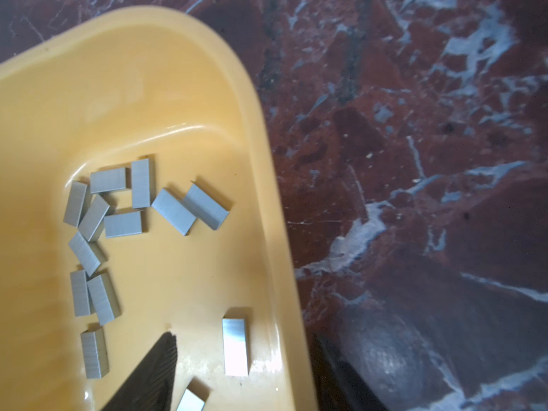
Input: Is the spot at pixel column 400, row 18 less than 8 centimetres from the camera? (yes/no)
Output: no
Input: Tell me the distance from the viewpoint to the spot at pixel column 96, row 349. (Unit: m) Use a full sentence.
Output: The z-distance from the camera to the spot at pixel column 96, row 349 is 0.136 metres.
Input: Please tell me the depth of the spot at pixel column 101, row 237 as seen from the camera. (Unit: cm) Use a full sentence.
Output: Looking through the camera, the spot at pixel column 101, row 237 is about 14.2 centimetres away.
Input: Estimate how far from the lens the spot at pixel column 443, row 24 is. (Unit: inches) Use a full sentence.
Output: The estimated depth of the spot at pixel column 443, row 24 from the camera is 5.0 inches.
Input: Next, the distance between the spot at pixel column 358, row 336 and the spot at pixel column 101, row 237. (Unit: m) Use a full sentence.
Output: The estimated distance from the spot at pixel column 101, row 237 to the spot at pixel column 358, row 336 is 0.160 metres.
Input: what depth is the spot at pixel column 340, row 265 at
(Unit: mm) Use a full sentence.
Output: The camera is separated from the spot at pixel column 340, row 265 by 128 millimetres.
